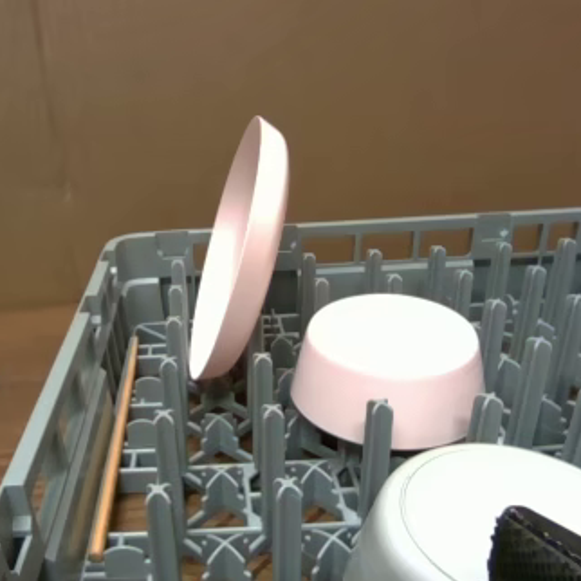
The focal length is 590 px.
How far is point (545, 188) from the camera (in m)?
0.591
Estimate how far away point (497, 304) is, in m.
0.397
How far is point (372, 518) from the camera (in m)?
0.222
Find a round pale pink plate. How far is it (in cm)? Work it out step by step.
Pixel: (240, 300)
Endpoints: (211, 376), (273, 126)
Span in pixels = sqrt((273 - 211)^2 + (376 - 126)^2) = 258 px
Actual span ≈ 15.0 cm
Depth = focal length * actual span / span in pixels = 590 * 15.0 / 258 = 34.3 cm
